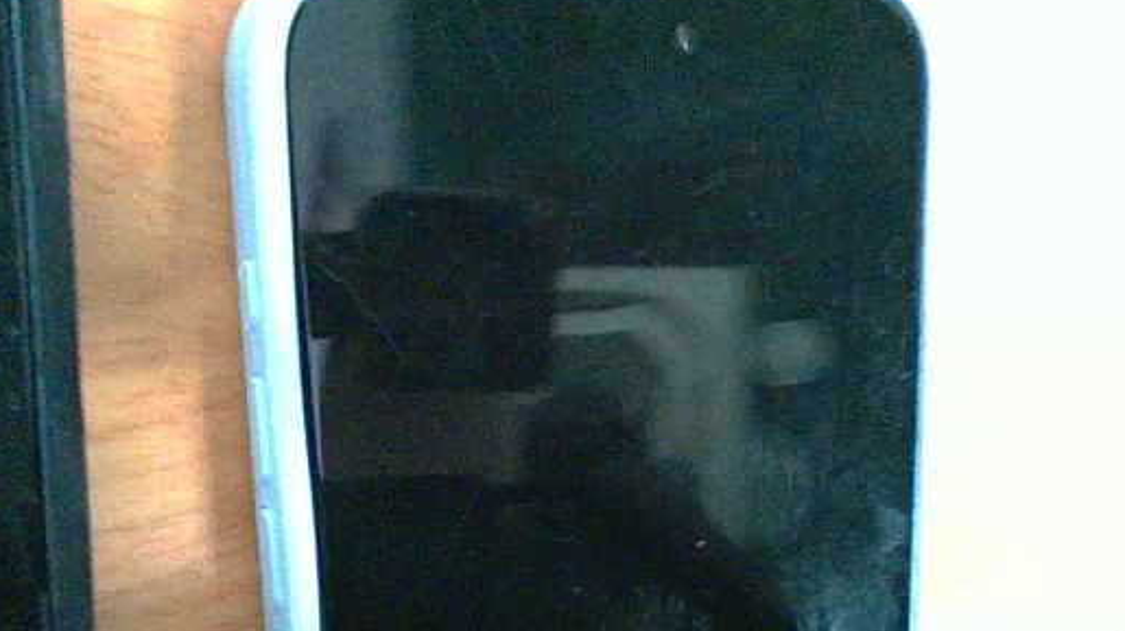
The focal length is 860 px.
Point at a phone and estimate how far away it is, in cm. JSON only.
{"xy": [579, 215], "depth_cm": 9.0}
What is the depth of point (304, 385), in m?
0.088
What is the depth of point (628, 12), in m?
0.087
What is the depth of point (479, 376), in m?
0.093
